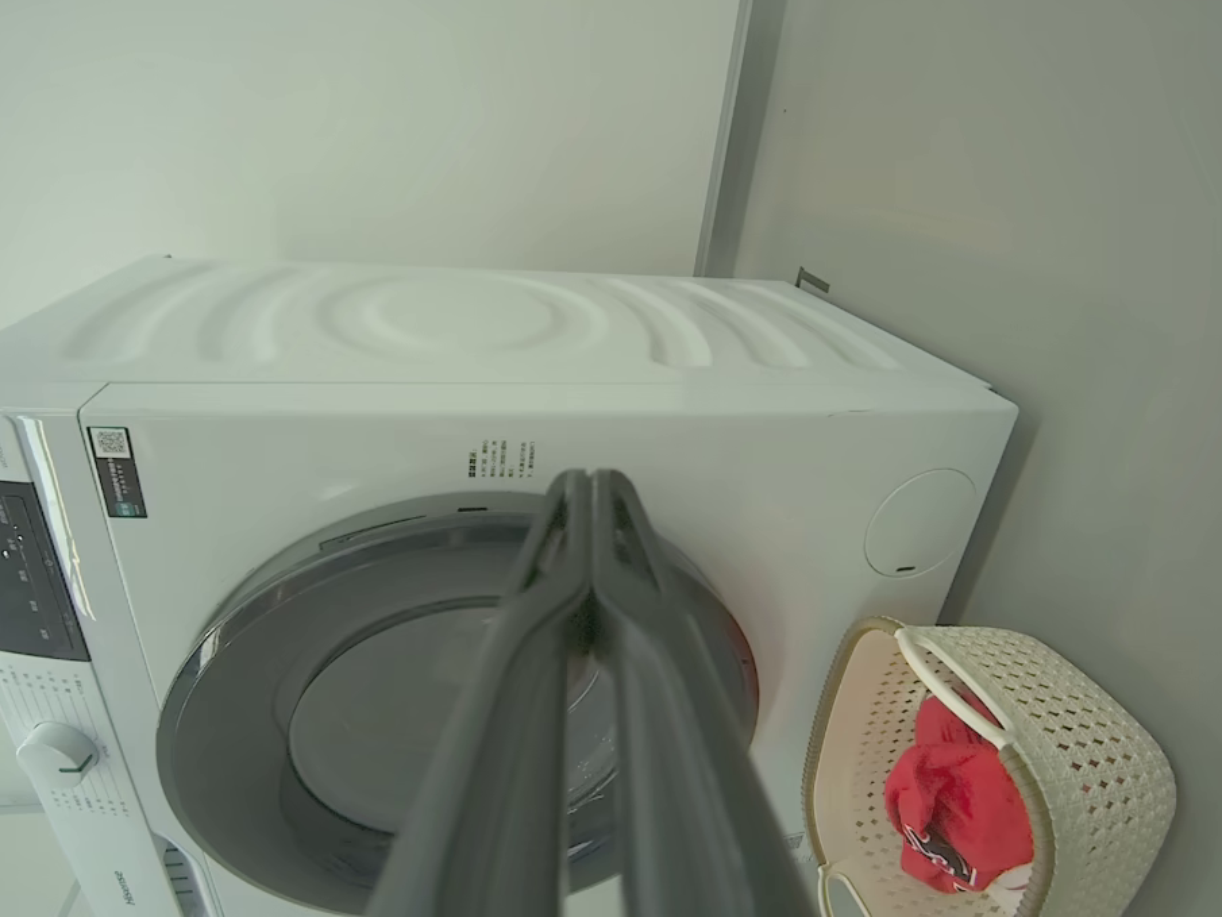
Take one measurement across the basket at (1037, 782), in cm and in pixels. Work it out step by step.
Physical span: about 25.8 cm
Edges: (808, 760), (1175, 796)
Span in the image = sqrt((1175 - 808)^2 + (796 - 760)^2) = 369 px
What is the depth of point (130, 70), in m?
0.80
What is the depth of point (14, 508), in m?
0.41
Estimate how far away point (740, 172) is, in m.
0.98
